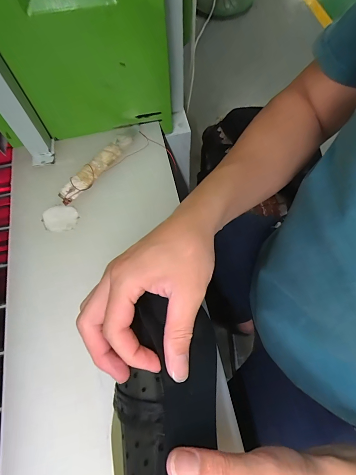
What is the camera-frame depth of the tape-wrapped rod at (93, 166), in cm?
41.3
